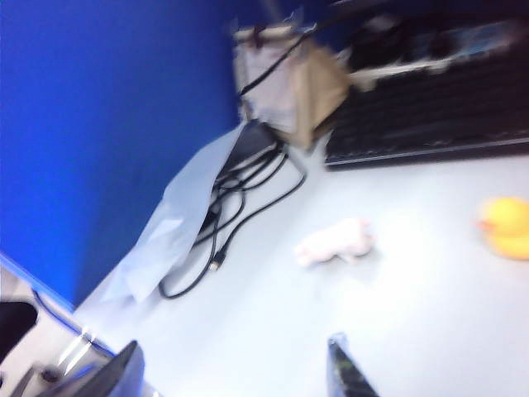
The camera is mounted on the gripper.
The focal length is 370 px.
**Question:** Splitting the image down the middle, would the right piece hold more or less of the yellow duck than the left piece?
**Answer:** more

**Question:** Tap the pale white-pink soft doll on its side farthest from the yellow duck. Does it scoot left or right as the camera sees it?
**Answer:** right

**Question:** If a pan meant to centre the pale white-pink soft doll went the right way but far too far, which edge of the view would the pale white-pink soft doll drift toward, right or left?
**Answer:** left

